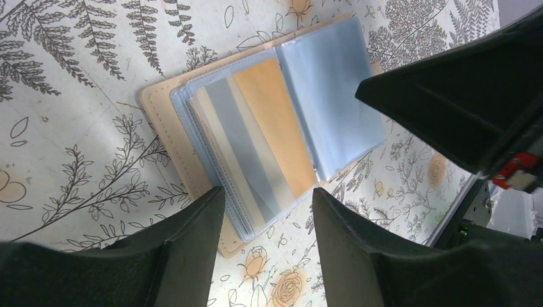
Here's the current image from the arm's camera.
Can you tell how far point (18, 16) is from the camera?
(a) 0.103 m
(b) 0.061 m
a
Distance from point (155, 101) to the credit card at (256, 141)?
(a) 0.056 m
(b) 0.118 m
a
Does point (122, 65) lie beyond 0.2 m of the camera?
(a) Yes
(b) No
b
